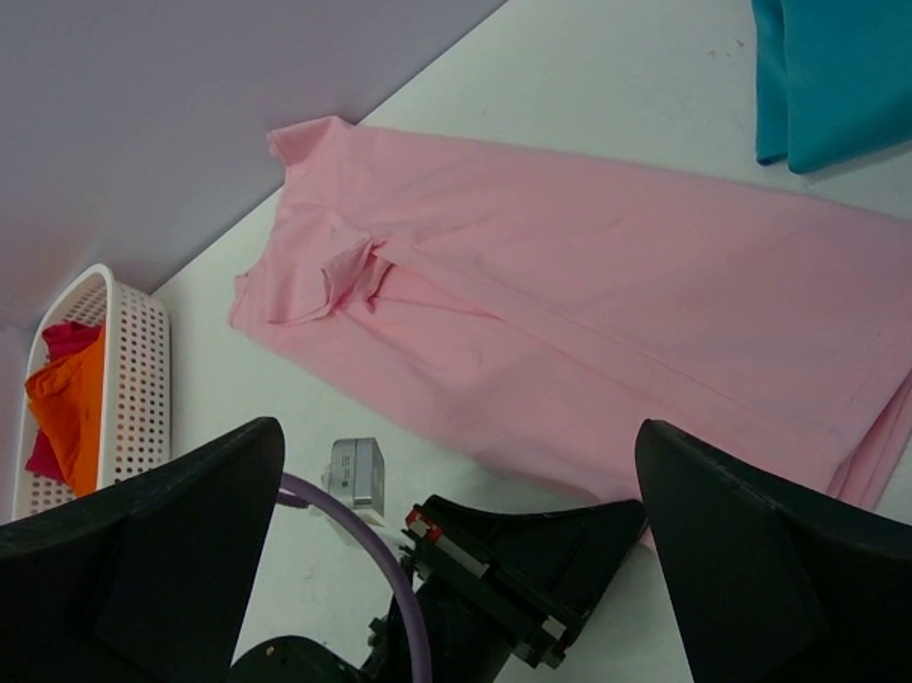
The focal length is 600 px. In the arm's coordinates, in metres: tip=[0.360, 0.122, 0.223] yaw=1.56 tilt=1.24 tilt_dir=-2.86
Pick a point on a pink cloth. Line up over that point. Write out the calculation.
Pink cloth: pixel (521, 304)
Going straight down, the gripper lands at: (719, 470)
Gap right in the image ≈ -0.121 m
Gap up in the image ≈ 0.121 m
Image right, in the arm's axes = (cos(yaw), sin(yaw)) = (cos(1.56), sin(1.56)) = (0.011, 1.000)
Image up, in the arm's axes = (-sin(yaw), cos(yaw)) = (-1.000, 0.011)
Move = gap right × image right + gap up × image up = -0.121 × (0.011, 1.000) + 0.121 × (-1.000, 0.011) = (-0.122, -0.120) m
Goal = tip + move = (0.360, 0.122) + (-0.122, -0.120) = (0.238, 0.002) m
Distance to move = √((-0.122)² + (-0.120)²) = 0.171 m
Lined up to begin with (within 0.02 m)? 0.171 ≥ 0.02, so no
